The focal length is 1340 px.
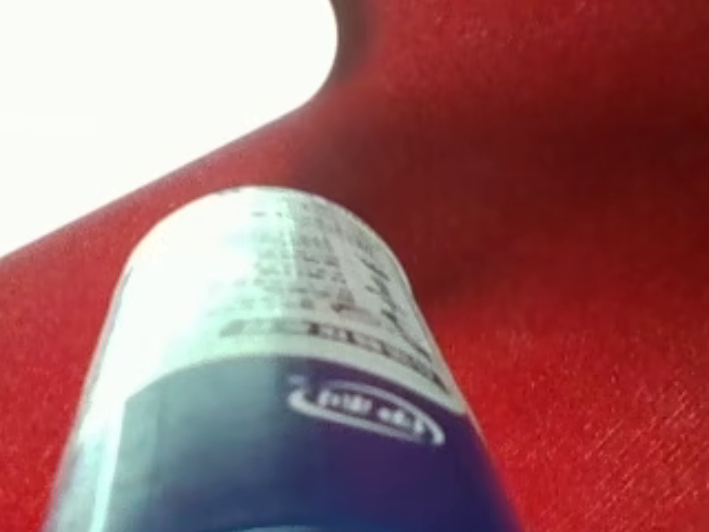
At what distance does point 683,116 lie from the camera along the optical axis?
286mm

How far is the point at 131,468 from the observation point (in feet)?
0.343

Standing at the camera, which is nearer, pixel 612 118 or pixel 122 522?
pixel 122 522

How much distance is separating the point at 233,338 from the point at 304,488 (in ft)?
0.106

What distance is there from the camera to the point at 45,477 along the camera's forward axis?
0.915 ft

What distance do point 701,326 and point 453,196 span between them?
60 mm

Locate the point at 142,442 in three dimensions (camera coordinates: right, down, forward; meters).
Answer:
(-0.017, 0.014, 0.108)

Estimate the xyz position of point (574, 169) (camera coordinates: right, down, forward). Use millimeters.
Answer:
(45, -20, 285)

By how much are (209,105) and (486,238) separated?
6.5 cm

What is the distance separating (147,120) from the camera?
0.850 ft

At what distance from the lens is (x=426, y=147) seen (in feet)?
0.922

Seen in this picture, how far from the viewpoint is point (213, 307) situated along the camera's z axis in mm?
135

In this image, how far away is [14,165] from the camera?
0.256 meters

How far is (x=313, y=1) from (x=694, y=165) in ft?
0.285

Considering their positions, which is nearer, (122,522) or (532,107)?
(122,522)

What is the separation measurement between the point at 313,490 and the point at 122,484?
1.7 centimetres

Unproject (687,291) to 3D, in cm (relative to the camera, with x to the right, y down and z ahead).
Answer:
(7.0, 0.6, 29.0)

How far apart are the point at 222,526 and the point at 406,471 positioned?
0.018 metres

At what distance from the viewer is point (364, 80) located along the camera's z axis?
27.8 cm

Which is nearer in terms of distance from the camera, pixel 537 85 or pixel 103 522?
pixel 103 522

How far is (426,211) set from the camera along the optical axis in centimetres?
28.2
